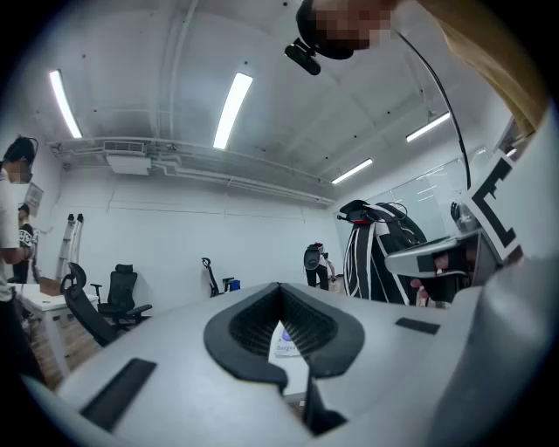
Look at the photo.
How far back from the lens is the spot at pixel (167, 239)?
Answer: About 208.4cm from the camera.
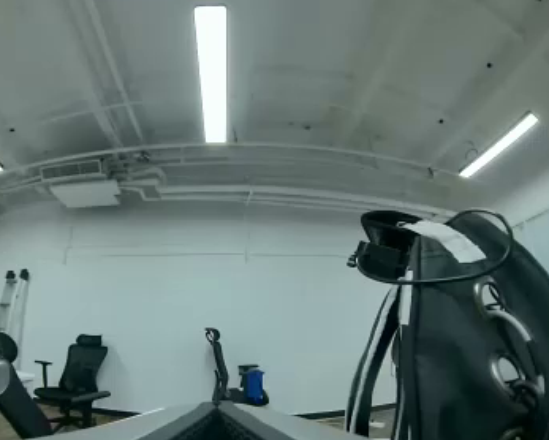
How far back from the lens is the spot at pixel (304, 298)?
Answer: About 302.2cm from the camera.
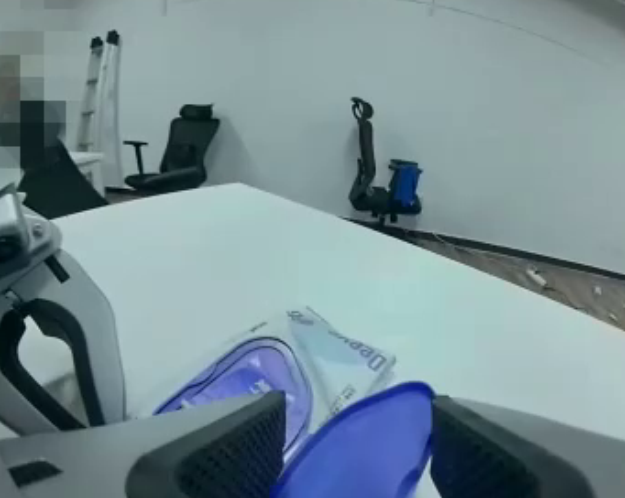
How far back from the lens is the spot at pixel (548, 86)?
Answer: About 172.6cm from the camera.
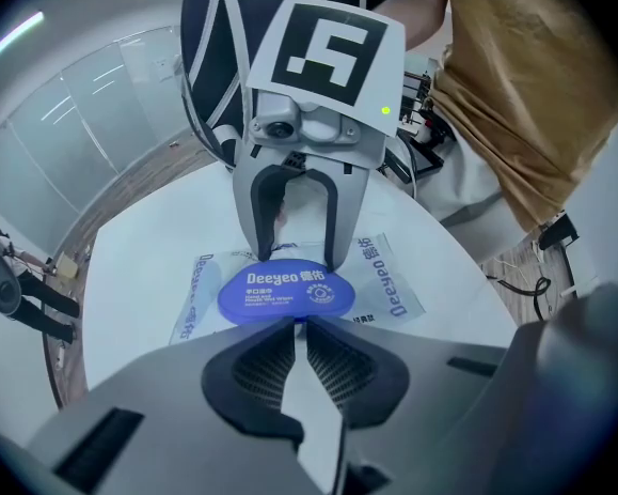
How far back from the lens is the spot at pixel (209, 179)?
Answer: About 25.3cm from the camera.
